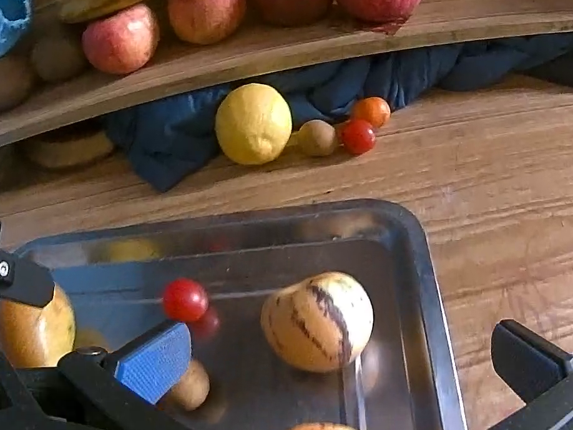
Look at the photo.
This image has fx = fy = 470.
Is the 0.03 m opening of the gripper wide enough for the striped melon? Answer in JSON. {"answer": false}
Across the image, toward the lemon, which way does the dark cloth at [460, 69] need to go? Left or right? Answer in JSON. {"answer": "left"}
Compared with 0.1 m, is the lemon wider? Answer in JSON. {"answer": false}
Does the tomato at [184, 298] need to be pushed right or left to be horizontally centred in the photo? Answer in JSON. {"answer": "right"}
Considering only the image's vertical axis, to reach the mango, which way does the dark cloth at [460, 69] need to move? Answer in JSON. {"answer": "down"}
Looking at the striped melon, would the lemon have to come closer to the camera or go farther from it to end up there? Answer in JSON. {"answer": "closer"}
Would a person carrying the mango over to the tomato at [184, 298] have to move it toward the right or the left side of the photo? Answer in JSON. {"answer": "right"}
